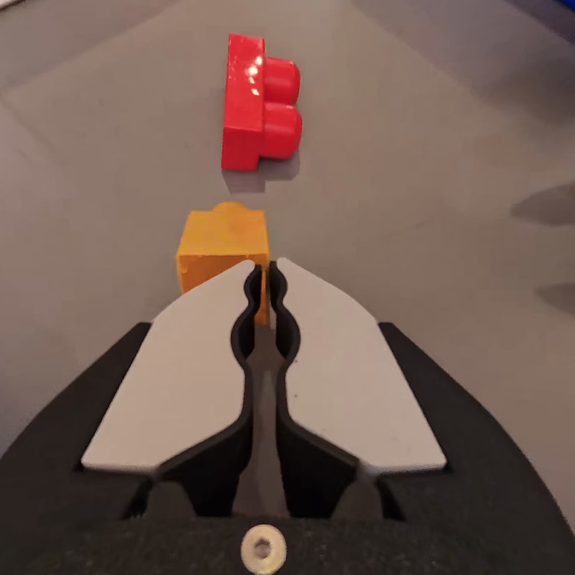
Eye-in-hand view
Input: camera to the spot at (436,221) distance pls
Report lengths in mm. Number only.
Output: 200
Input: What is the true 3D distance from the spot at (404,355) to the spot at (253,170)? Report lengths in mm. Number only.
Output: 147
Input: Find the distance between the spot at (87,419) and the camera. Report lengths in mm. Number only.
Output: 68
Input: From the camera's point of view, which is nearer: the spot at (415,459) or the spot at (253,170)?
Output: spot at (415,459)
